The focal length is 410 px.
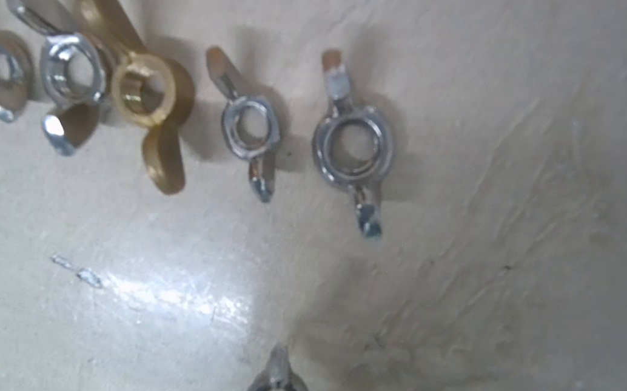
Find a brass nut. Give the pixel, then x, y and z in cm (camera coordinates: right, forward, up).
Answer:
(144, 94), at (-4.6, 10.8, 2.5)

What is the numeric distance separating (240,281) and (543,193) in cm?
8.4

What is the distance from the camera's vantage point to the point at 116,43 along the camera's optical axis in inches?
3.85

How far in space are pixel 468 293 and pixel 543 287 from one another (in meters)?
0.019

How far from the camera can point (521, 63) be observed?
0.109 meters

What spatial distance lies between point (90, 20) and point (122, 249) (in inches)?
2.39

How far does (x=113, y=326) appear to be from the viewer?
4.88 inches

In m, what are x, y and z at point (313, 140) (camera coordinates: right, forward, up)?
(-0.001, 0.109, 0.013)

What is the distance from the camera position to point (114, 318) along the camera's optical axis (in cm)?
12.4

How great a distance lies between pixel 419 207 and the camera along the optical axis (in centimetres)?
11.4

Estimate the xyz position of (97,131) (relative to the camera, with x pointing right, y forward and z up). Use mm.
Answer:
(-64, 117, 18)

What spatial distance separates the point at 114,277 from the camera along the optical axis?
12.2 centimetres

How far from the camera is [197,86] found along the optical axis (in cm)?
11.4

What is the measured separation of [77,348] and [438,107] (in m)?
0.130

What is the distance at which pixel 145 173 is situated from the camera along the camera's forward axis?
11.8 centimetres
